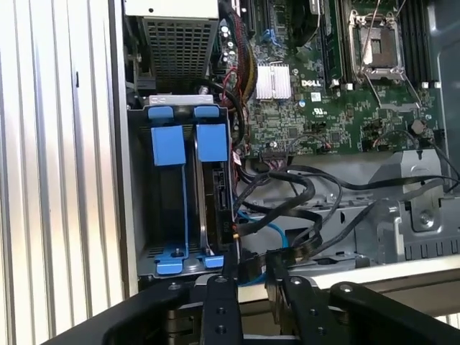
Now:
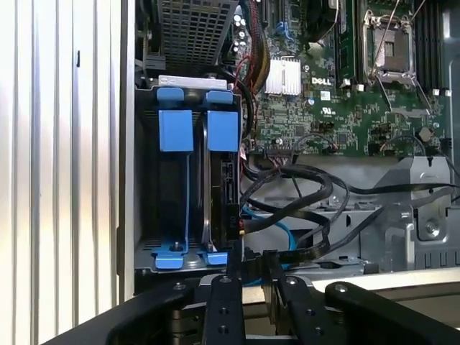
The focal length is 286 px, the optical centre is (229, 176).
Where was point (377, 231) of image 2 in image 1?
[370, 226]
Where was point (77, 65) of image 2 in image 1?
[77, 86]
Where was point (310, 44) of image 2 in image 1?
[297, 48]
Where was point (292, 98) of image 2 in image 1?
[283, 101]
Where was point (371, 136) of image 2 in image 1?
[364, 133]
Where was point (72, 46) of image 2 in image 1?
[70, 68]
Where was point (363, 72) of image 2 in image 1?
[351, 71]
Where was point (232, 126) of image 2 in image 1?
[221, 137]
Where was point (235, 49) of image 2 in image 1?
[224, 59]
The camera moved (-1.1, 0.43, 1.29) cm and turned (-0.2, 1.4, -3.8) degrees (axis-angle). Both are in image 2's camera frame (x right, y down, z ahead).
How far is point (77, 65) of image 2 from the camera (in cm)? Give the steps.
Match in image 1: (77, 86)
Lens distortion: small
Corrected for the turn = (77, 86) rotated by (0.2, -1.4, 3.8) degrees = (74, 73)
Shift in y = 73 − 65 = 8 px, too small to triangulate
Estimated depth ≈ 31.8 cm
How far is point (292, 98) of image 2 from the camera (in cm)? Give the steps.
Match in image 1: (283, 101)
Lens distortion: small
Corrected for the turn = (283, 101) rotated by (0.2, -1.4, 3.8) degrees = (281, 104)
Shift in x = 281 − 292 = -11 px
Pixels from centre = 281 − 229 = 52 px
Depth = (focal length × move right − pixels from centre × move ahead) ÷ shift = (286 × (-1.1) − 52 × 1.29) ÷ (-11) = (-314.6 − 67.08) ÷ (-11) = -381.68 ÷ (-11) = 34.7 cm
